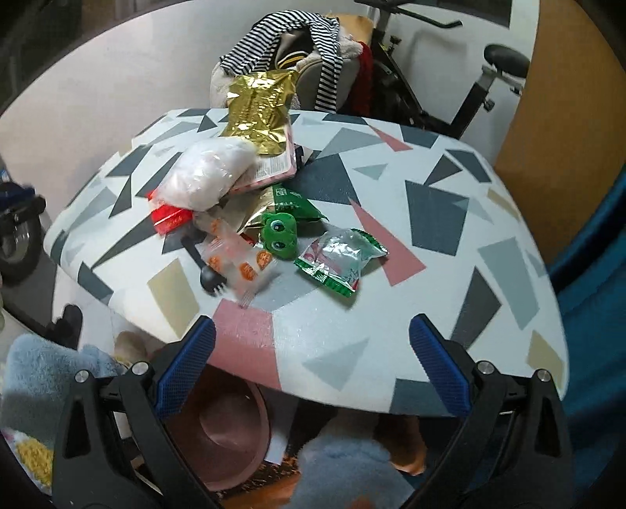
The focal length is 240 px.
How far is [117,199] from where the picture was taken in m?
0.34

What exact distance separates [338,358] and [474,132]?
1213 mm

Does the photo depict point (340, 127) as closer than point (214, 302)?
No

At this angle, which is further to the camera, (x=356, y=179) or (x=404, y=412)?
(x=356, y=179)

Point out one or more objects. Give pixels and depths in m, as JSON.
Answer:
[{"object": "green frog toy", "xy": [276, 233], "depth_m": 0.242}]

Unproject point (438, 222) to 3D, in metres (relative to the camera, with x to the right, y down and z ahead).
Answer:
(0.172, -0.040, 0.298)

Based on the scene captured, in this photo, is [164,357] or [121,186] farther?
[121,186]

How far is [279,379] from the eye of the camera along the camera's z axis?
187 mm

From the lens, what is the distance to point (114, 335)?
2.081ft

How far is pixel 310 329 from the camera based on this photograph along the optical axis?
8.32 inches

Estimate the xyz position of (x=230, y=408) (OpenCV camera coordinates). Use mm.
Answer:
(-199, 375, 465)

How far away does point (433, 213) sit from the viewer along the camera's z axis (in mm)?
308

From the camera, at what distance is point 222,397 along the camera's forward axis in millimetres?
477

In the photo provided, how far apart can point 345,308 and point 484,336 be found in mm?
157

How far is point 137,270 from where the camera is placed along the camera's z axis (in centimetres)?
24.6

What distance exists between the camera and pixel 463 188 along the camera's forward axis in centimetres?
35.2

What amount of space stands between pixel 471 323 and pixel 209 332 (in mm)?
244

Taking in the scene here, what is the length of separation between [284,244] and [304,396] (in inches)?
5.84
